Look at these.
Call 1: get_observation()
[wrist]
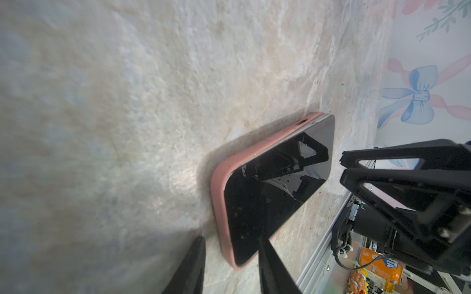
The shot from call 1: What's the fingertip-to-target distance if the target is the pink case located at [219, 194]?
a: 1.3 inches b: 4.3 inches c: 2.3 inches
a
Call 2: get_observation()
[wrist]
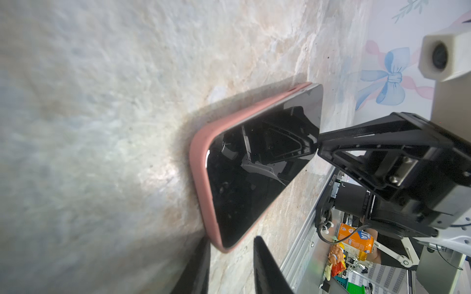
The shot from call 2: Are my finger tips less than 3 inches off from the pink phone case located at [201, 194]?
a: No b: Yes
b
